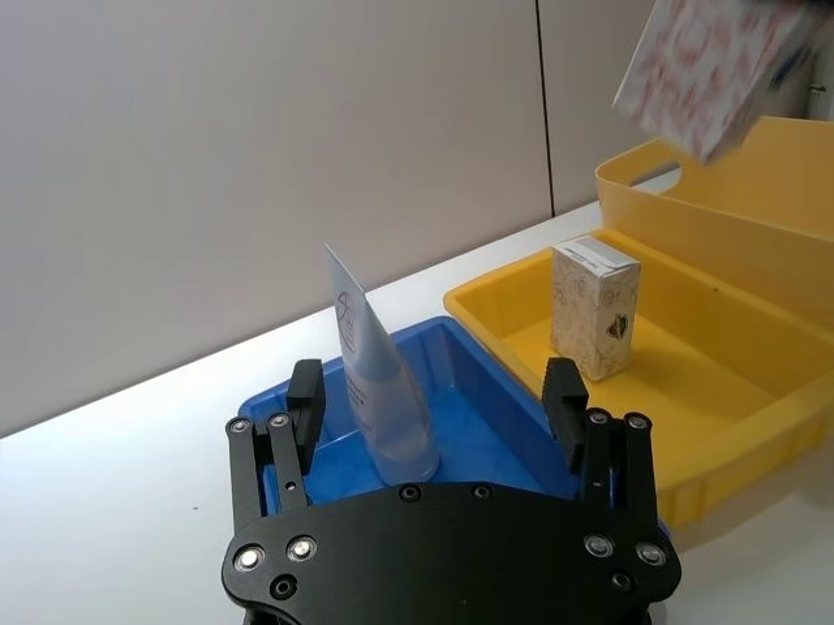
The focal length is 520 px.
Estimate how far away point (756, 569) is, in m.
0.26
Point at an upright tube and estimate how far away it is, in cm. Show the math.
Location: (375, 375)
Opposite edges: (346, 376), (399, 354)
Span in the image = sqrt((399 - 346)^2 + (376 - 354)^2) = 57 px
Actual span ≈ 3.2 cm
Depth = focal length * actual span / span in the image = 520 * 3.2 / 57 = 29.2 cm
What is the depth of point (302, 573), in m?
0.10
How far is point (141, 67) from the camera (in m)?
0.38
